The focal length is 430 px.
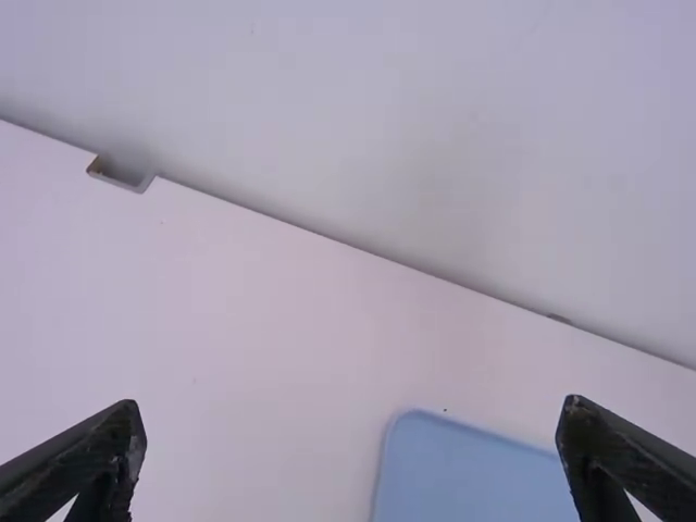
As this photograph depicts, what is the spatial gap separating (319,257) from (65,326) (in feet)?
0.837

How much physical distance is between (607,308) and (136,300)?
555 millimetres

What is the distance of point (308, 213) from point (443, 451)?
29.9cm

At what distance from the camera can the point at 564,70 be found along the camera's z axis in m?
0.332

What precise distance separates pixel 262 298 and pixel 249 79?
0.695 ft

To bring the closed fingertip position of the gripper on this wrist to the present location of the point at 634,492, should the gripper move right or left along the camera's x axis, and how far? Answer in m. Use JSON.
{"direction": "right", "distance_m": 0.047}

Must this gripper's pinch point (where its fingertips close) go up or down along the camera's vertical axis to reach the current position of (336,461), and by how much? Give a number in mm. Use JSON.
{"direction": "down", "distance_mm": 140}

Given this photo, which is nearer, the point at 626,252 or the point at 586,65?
the point at 586,65

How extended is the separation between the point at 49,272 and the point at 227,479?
249 mm

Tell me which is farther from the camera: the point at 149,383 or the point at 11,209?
the point at 11,209

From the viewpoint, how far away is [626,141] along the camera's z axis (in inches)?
14.53

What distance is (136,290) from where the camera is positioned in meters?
0.407

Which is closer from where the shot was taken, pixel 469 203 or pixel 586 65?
pixel 586 65

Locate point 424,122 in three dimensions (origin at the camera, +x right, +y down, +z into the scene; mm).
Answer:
(69, -132, 390)

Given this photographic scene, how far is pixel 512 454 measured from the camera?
43.4 cm

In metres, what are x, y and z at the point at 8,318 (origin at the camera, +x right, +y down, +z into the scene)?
(-0.291, 0.044, 0.360)

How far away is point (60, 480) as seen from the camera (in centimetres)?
6.9

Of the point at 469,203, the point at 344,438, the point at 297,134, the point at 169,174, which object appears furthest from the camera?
the point at 169,174

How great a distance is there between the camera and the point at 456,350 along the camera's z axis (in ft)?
1.585

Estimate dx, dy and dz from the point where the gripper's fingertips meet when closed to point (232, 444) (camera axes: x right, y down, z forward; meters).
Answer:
(-0.101, 0.117, 0.267)

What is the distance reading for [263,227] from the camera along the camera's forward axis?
19.40 inches

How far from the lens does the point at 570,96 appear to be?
0.347m

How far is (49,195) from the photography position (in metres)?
0.431

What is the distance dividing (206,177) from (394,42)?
0.270 metres

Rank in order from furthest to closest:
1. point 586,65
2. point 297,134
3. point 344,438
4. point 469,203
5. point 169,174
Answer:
1. point 169,174
2. point 469,203
3. point 297,134
4. point 344,438
5. point 586,65

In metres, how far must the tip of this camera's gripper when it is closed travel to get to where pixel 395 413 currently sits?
0.348

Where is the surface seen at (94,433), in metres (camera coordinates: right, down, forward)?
(-0.047, 0.031, 0.078)
